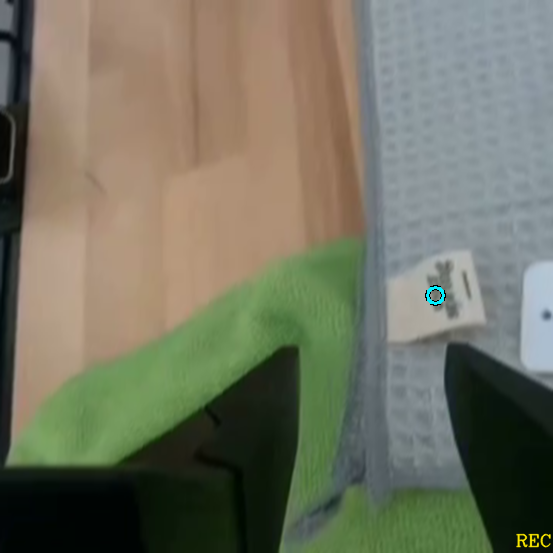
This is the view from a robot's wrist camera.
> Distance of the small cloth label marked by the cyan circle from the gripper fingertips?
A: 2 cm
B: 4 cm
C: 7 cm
C: 7 cm
